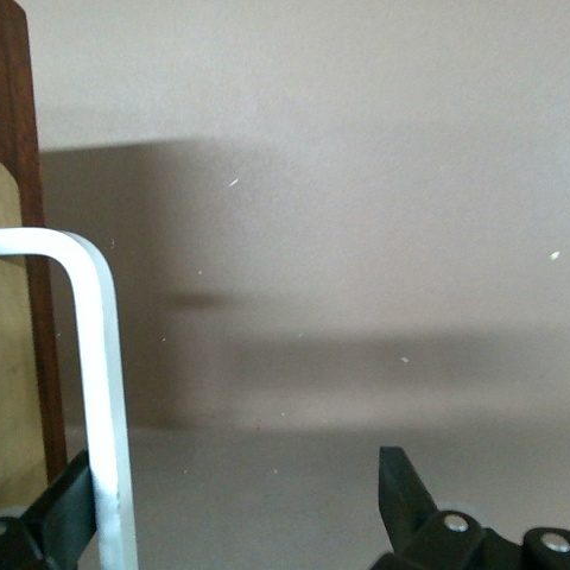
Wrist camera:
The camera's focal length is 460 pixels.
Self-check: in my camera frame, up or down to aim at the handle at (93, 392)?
up
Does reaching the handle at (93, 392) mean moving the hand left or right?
left
